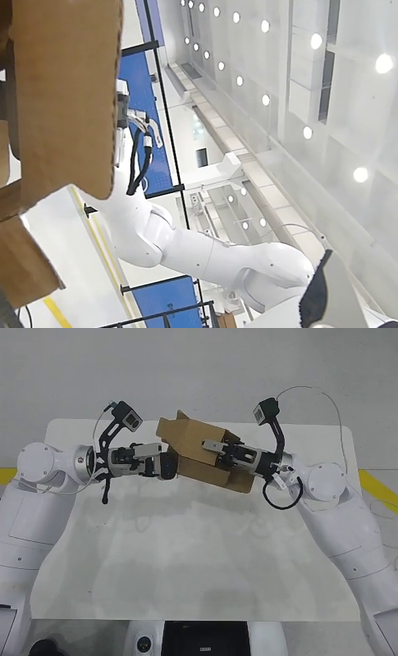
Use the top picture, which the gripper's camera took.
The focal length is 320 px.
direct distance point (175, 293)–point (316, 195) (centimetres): 281
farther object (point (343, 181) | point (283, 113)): point (283, 113)
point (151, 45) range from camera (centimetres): 284
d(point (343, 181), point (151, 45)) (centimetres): 334
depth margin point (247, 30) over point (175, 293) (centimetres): 256
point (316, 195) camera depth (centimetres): 516
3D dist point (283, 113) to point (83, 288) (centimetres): 432
